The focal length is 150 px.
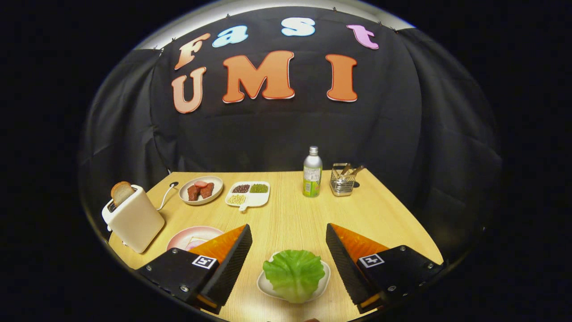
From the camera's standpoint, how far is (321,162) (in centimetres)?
47.2

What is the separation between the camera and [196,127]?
2.519 ft

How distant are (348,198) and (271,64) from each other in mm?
798

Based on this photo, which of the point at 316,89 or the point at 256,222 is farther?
the point at 316,89

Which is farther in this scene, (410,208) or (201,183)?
(410,208)

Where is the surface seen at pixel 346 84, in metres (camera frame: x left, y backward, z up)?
(-0.288, -0.599, 0.486)

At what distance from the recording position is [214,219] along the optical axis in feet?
1.338

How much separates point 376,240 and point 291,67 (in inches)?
34.46

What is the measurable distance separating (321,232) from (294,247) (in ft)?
0.290

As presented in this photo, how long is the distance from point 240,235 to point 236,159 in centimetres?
79.4

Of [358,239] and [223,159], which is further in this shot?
[223,159]

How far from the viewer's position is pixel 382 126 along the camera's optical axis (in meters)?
0.676

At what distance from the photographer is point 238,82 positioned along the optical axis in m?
0.617

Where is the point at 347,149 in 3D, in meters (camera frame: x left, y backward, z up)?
(-0.311, -0.752, 0.109)

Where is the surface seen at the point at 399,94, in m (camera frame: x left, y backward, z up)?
(-0.646, -0.579, 0.495)

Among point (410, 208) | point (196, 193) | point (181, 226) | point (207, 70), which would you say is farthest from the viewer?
point (410, 208)

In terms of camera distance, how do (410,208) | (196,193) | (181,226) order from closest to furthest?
(181,226), (196,193), (410,208)

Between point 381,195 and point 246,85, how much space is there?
2.820ft

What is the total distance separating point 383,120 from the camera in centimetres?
66.3

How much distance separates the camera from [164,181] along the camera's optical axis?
638 mm

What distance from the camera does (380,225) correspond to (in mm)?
348

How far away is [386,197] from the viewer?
0.463 m

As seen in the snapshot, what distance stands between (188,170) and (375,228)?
1237mm
